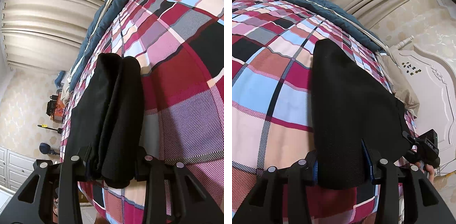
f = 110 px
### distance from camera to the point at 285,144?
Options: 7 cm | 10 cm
10 cm

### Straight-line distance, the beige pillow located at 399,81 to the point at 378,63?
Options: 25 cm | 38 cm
25 cm

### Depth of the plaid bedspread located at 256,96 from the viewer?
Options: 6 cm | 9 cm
9 cm

